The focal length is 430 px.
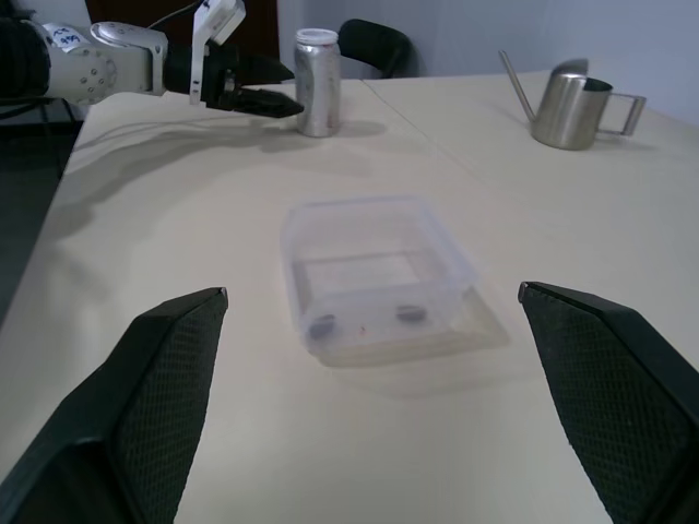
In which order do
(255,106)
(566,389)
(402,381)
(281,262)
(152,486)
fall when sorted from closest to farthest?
(152,486) < (566,389) < (402,381) < (281,262) < (255,106)

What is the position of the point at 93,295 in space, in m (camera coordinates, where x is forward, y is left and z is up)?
(0.285, 0.165, -0.024)

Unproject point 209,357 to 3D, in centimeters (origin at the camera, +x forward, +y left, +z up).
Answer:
(9.1, 2.8, -2.1)

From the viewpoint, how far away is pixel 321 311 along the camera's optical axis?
0.801 feet

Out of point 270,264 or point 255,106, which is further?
point 255,106

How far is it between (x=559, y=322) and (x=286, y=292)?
0.729ft

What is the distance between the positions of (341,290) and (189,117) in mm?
372

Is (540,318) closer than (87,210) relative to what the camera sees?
Yes

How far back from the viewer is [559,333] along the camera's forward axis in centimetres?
8.7

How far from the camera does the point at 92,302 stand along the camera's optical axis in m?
0.279

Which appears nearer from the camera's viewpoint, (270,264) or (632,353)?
(632,353)

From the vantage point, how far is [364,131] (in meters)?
0.542

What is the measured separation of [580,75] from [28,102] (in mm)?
571

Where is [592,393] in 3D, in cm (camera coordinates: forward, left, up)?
(7.5, -4.4, -2.4)

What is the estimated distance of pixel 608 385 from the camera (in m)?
0.071

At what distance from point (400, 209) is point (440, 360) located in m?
0.142

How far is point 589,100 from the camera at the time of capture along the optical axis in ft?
1.648

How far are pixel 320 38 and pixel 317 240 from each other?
25.2 centimetres

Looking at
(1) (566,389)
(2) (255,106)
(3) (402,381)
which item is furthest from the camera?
(2) (255,106)

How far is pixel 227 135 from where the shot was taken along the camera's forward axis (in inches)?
19.86

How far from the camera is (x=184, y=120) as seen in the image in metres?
0.536

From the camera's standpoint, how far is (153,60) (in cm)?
42.6

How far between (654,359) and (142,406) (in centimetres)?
7.6
